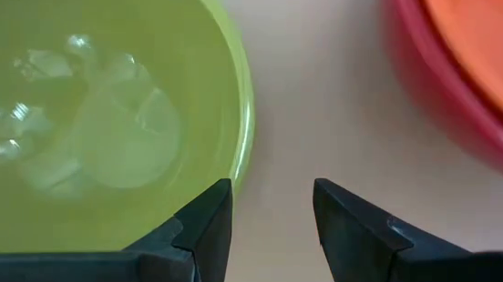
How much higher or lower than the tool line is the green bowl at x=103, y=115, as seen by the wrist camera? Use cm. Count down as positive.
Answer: -0.5
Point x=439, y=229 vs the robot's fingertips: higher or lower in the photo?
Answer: lower
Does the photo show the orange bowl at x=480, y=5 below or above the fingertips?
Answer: above
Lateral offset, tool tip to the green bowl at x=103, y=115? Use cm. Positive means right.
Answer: -10.5
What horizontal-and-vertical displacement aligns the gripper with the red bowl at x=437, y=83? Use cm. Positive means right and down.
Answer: [+6.4, -3.8]
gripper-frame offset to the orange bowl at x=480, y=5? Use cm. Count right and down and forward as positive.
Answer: [+15.1, -7.5, +12.4]
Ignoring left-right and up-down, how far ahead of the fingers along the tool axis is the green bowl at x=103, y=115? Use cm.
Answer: 9.3
